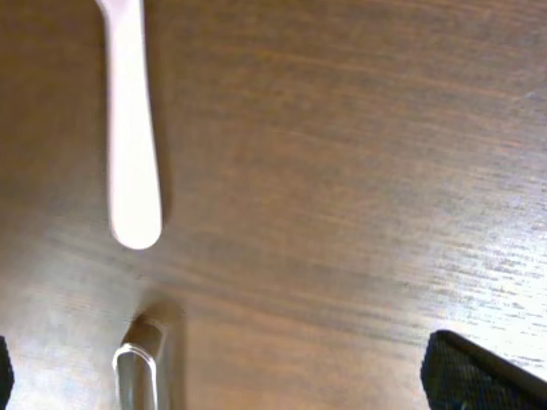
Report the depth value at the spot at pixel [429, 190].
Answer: Roughly 6.8 in
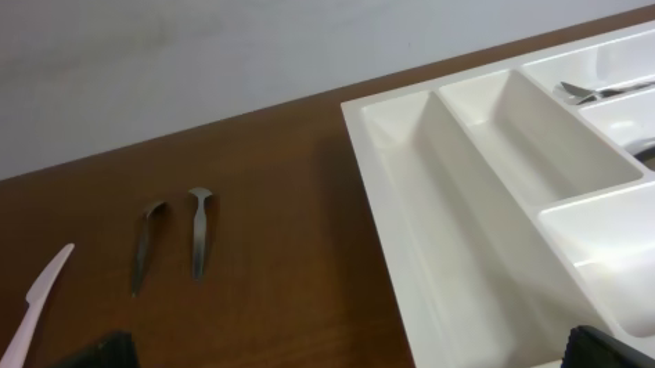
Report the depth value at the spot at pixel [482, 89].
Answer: Roughly 17.3 in
